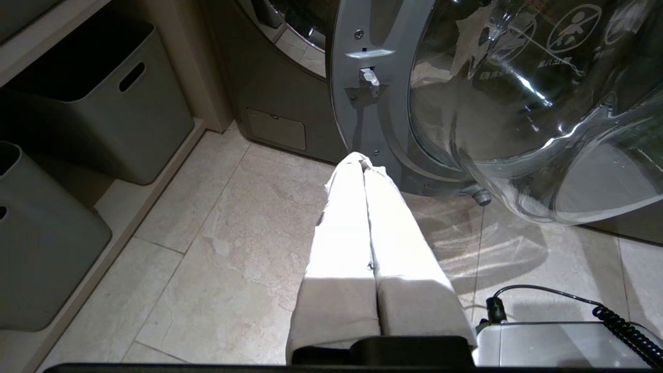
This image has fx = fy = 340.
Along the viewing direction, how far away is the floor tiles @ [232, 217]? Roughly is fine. Approx. 905 mm.
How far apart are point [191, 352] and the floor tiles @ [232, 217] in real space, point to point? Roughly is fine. Approx. 332 mm.
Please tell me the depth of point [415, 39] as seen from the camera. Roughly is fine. Approx. 289 mm.
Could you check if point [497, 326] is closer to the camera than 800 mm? Yes.
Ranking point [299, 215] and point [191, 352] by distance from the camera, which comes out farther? Point [299, 215].
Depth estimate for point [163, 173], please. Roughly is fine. Approx. 921 mm.
